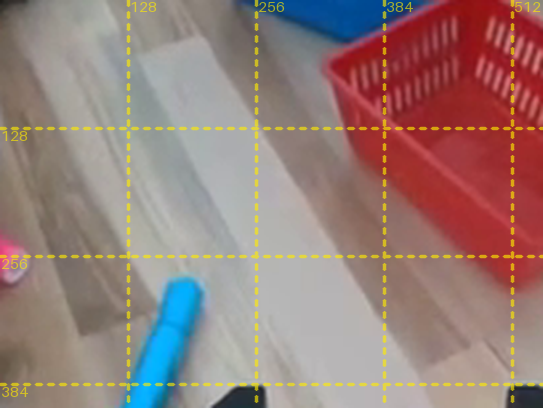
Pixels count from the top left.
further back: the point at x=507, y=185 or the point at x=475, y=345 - The point at x=507, y=185
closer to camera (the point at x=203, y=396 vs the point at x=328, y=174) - The point at x=203, y=396
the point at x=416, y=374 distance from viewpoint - 0.384 metres
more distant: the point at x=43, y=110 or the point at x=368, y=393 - The point at x=43, y=110
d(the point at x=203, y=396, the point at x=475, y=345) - 0.127 metres
